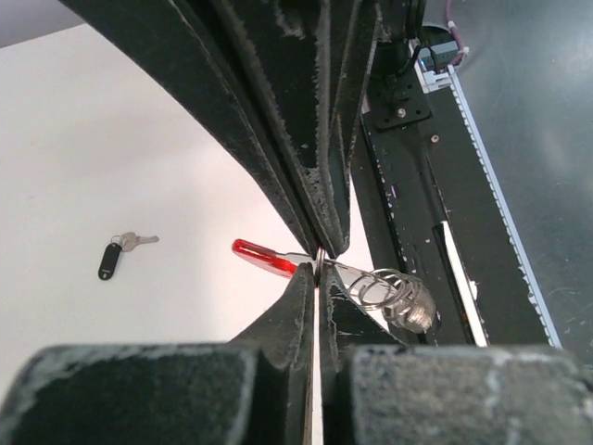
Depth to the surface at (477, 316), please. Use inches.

About 16.0 in.

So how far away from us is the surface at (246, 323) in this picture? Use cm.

About 46.3 cm.

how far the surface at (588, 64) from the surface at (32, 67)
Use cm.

About 81.9 cm.

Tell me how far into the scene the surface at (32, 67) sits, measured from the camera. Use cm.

About 67.2 cm.

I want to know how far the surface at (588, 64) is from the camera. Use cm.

About 46.8 cm.

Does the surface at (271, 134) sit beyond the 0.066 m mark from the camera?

Yes.

